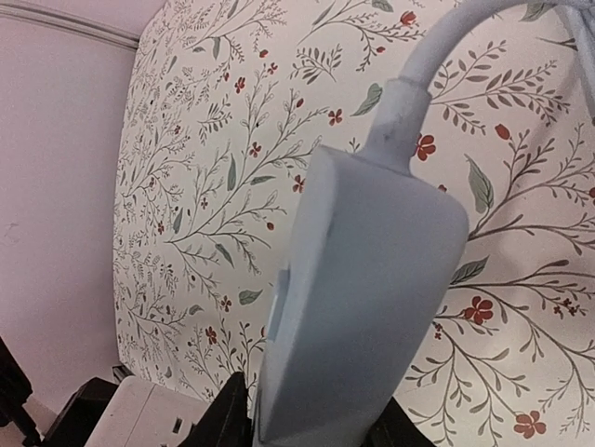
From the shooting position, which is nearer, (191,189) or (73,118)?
(191,189)

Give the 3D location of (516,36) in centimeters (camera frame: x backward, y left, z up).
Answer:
(-12.9, -12.3, 10.5)

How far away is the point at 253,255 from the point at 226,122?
137 millimetres

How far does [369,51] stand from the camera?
19.5 centimetres

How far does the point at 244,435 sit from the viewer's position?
2.98 inches

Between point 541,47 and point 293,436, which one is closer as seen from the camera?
point 293,436

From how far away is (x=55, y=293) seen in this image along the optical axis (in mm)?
467

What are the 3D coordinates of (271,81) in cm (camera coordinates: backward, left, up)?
(-26.0, 2.4, 12.3)

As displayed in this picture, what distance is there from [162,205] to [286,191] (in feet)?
0.727

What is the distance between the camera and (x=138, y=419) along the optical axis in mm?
95

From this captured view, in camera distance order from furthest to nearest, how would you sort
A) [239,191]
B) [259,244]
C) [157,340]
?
[157,340] > [239,191] > [259,244]

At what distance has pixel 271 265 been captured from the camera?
0.806ft

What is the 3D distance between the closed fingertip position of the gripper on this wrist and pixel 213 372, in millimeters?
241

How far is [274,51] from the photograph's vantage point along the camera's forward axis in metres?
0.259

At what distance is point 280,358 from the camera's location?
0.188 feet

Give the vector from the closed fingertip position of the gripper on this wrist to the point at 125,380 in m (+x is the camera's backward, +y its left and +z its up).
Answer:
(-0.018, 0.076, -0.015)

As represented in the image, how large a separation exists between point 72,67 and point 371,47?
0.651 m

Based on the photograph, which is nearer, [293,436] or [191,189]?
[293,436]

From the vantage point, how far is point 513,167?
0.135 m

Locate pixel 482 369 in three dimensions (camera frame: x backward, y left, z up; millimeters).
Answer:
(-137, -98, -78)

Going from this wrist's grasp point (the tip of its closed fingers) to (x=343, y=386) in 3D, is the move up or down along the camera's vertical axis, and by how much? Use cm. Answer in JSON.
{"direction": "up", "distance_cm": 2.1}

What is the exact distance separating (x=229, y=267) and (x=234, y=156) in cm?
10.1

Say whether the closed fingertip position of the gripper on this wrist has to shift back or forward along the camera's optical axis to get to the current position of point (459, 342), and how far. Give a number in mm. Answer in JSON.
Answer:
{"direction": "forward", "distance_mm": 55}

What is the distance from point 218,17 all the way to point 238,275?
319mm

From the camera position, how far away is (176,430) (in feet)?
0.322

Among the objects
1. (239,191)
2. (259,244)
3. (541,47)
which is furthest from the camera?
(239,191)

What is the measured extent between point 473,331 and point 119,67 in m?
0.788
